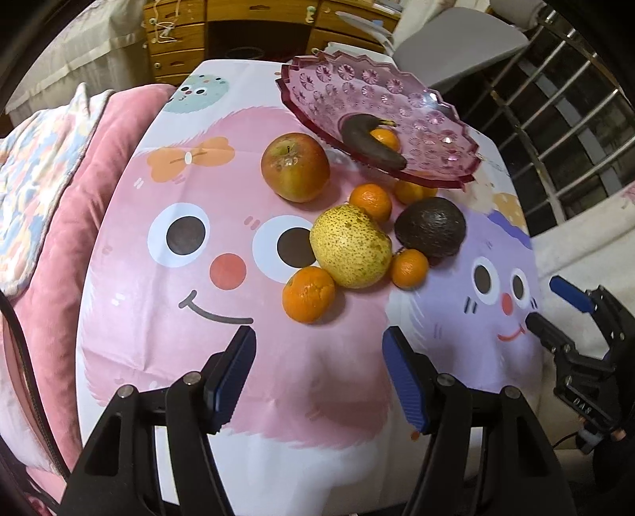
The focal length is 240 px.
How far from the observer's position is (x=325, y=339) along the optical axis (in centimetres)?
21.2

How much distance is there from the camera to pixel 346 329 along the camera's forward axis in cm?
21.9

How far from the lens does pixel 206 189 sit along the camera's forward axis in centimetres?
22.9

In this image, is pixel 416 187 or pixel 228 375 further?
pixel 416 187

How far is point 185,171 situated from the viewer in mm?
230

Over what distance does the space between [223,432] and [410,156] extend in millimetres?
390

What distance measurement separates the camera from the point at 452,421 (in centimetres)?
5.2

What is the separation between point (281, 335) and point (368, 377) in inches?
3.55

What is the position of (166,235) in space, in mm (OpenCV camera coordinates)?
(-147, -33, 207)

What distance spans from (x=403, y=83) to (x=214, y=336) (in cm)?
44.2

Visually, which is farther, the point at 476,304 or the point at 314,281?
the point at 476,304

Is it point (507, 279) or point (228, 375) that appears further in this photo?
point (507, 279)

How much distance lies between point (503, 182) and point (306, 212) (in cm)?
43.0

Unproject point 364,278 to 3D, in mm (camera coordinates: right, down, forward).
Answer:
(38, 7, 191)

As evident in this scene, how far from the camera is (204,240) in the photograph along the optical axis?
0.703 feet

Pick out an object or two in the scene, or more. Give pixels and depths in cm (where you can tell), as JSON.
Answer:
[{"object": "yellow pear", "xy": [349, 246], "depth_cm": 18.1}, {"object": "grey chair", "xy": [456, 43]}, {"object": "pink glass bowl", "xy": [349, 83]}, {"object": "red apple", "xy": [295, 167], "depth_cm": 19.7}, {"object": "pink cushion", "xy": [99, 167]}, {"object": "dark banana", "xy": [367, 145], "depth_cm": 23.2}]

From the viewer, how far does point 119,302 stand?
0.583 ft

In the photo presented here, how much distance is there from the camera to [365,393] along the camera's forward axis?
205 millimetres
